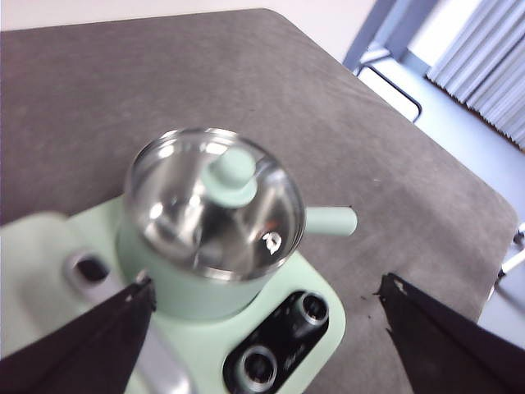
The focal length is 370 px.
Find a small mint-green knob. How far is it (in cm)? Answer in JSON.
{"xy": [228, 180], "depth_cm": 29.6}
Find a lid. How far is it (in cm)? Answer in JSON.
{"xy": [212, 201], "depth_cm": 29.8}
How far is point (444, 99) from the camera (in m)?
3.199
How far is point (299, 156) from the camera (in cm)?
64.0
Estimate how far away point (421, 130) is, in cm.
86.2
